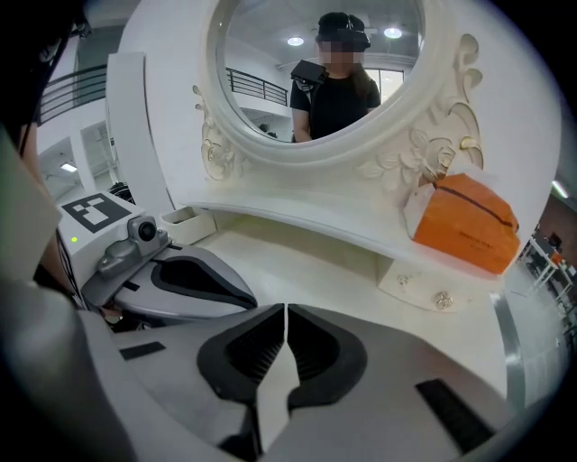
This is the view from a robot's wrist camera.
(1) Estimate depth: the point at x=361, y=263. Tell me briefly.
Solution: From the viewpoint of this photo, the point at x=361, y=263 is 0.23 m away.
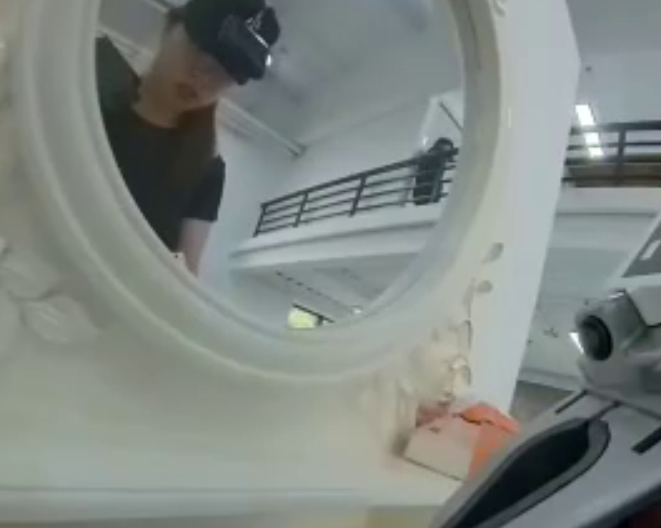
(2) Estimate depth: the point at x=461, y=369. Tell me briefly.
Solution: From the viewpoint of this photo, the point at x=461, y=369 is 0.46 m away.
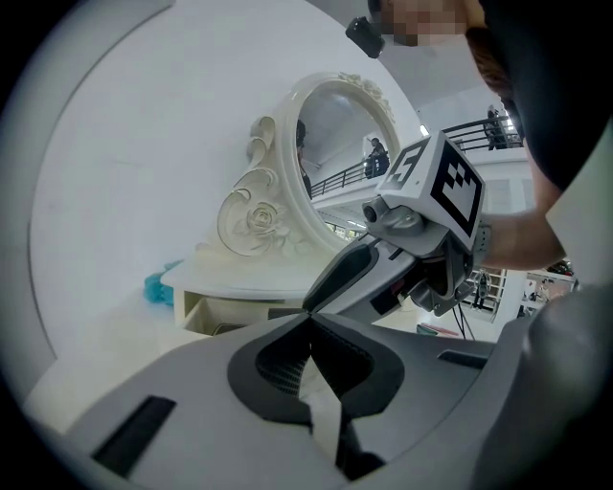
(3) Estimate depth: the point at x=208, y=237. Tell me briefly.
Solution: From the viewpoint of this photo, the point at x=208, y=237 is 0.24 m away.
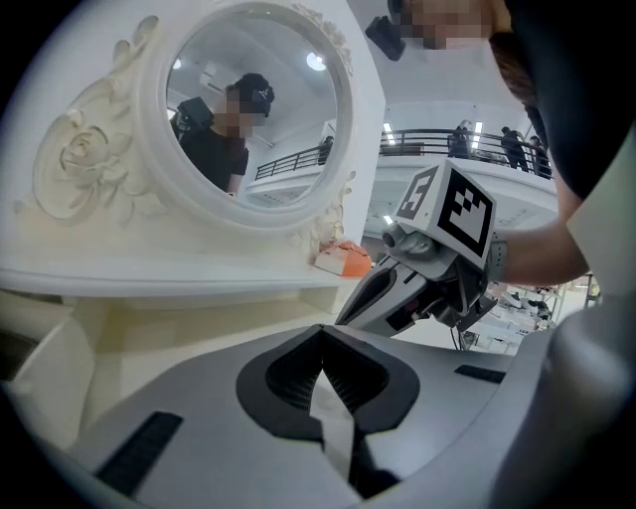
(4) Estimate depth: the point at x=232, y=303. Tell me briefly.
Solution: From the viewpoint of this photo, the point at x=232, y=303 is 0.25 m away.
